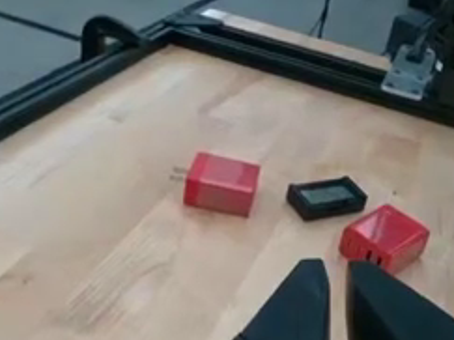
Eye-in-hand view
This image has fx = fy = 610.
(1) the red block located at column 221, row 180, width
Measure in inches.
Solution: 2.2 inches.
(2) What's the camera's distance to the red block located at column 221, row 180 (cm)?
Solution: 49.1 centimeters.
